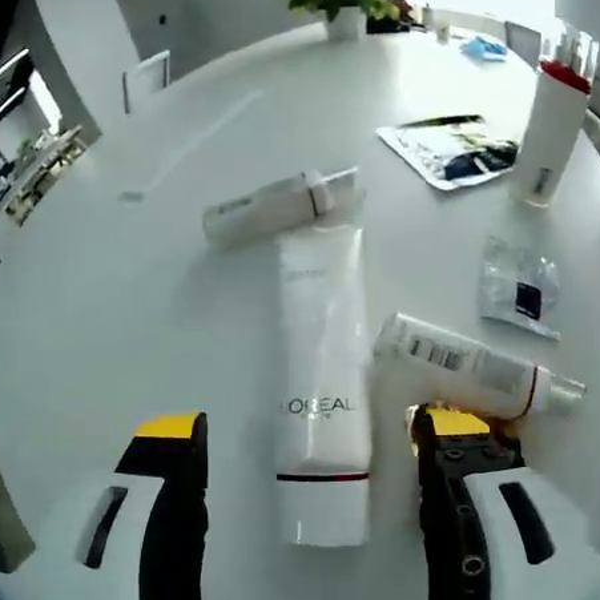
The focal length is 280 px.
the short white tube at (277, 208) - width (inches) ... 1.4
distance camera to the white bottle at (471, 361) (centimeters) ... 10.8
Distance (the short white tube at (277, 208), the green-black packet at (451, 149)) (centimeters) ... 18.3
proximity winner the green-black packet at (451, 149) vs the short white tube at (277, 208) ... short white tube
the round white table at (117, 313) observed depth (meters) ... 0.201
